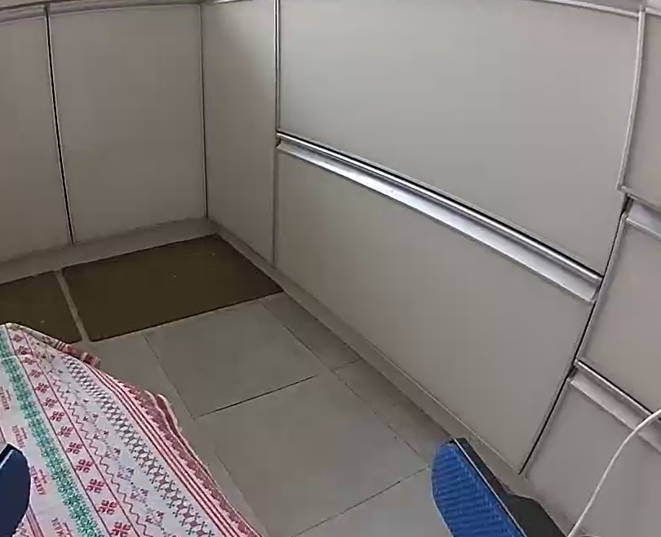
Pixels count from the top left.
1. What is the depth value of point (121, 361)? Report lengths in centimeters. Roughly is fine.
About 95 cm.
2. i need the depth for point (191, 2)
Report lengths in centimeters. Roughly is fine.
That's 115 cm.
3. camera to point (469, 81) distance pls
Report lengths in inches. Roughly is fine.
The camera is 24 in from point (469, 81).
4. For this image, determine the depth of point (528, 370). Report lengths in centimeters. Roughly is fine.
Close to 64 cm.
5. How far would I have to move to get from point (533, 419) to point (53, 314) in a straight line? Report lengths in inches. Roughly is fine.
Just about 41 in.
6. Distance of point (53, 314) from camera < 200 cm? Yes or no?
Yes.
